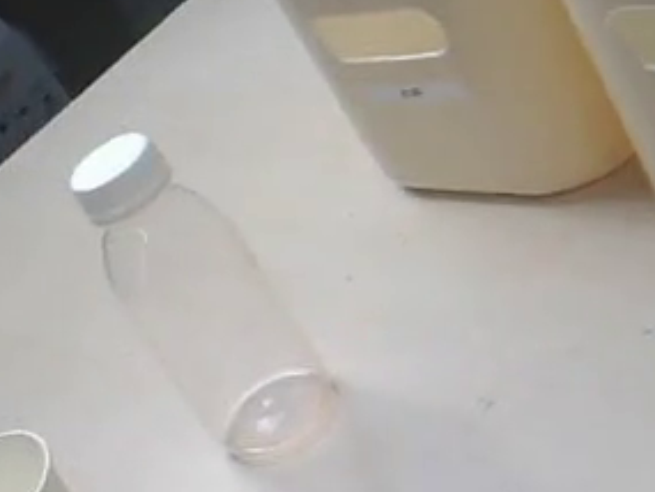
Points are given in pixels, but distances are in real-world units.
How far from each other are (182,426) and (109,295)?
167mm

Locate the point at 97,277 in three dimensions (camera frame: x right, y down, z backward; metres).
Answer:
(-0.149, 0.020, -0.724)

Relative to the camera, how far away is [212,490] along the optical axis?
50.6 cm

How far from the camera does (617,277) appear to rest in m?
0.51

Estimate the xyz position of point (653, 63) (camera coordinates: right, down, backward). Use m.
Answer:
(0.119, -0.067, -0.447)

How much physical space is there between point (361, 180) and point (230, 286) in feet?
0.72

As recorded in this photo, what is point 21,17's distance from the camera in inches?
73.24

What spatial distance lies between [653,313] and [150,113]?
526 millimetres

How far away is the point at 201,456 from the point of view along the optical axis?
529 millimetres

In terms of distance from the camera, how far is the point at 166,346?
470mm

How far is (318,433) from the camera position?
503 millimetres

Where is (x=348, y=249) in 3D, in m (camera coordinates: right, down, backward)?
(0.011, 0.002, -0.618)

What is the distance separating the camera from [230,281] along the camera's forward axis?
0.47m

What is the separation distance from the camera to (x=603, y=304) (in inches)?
19.56

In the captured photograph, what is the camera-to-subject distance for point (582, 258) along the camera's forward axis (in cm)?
52.7

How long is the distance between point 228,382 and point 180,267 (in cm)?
6.0
